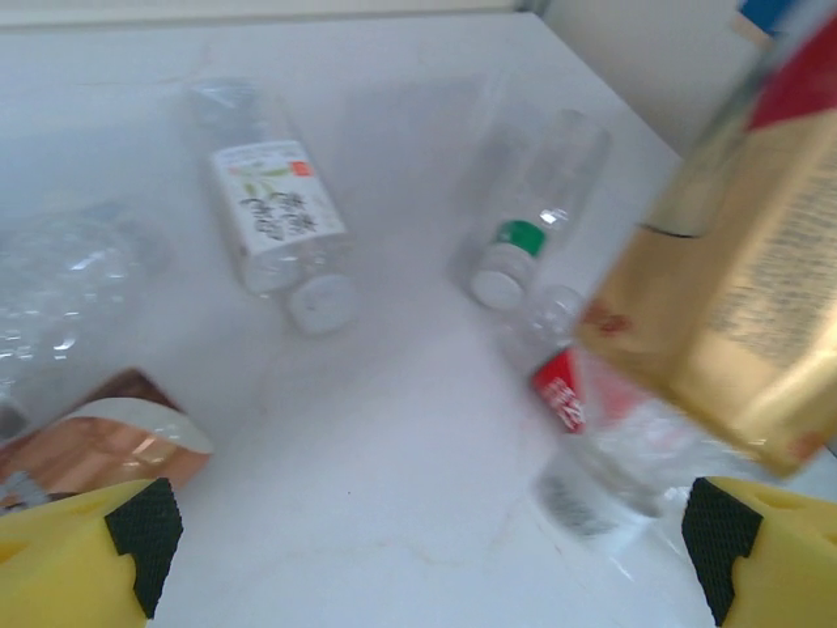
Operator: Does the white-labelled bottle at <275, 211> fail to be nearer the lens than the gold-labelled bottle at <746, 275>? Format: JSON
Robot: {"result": "yes"}
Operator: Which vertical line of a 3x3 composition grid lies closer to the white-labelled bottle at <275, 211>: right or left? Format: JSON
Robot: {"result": "left"}
